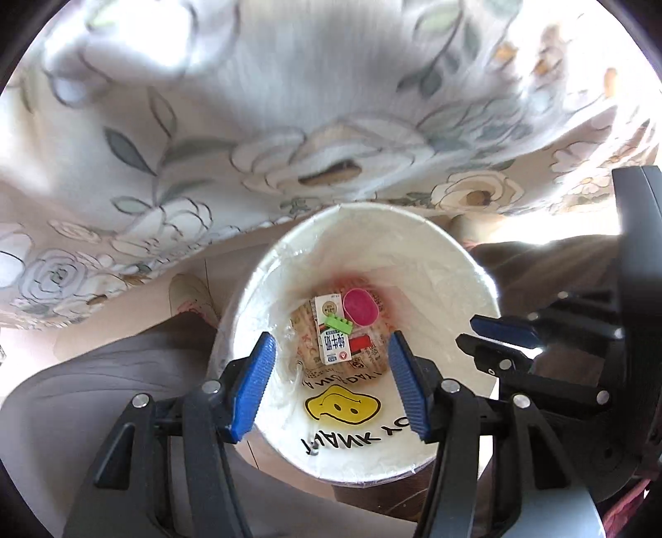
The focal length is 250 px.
Using a camera-centered coordinate system with x right, y down, z forward, where is the snack wrapper, in cm?
(6.0, 14.0, 42.1)
Estimate the offset from the camera to the pink cup in cm, expressed along x right, y down, z forward.
(4.6, 5.3, 42.8)
